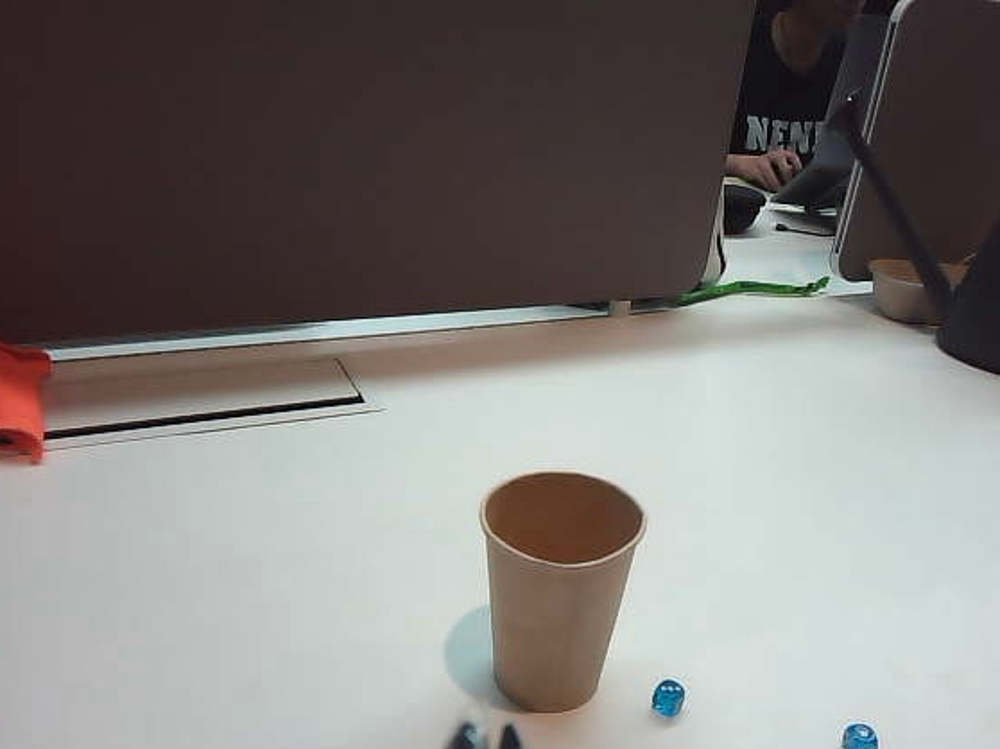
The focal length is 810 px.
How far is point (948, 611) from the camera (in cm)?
47.8
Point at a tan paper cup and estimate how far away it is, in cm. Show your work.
Position in the image: (561, 529)
Endpoints: (562, 473), (562, 710)
Size in pixels = 710 − 473 = 237 px
Real size ≈ 11.0 cm
Distance = focal length × real size / size in pixels = 810 × 11.0 / 237 = 37.6 cm
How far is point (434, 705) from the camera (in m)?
0.378
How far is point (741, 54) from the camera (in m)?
0.807
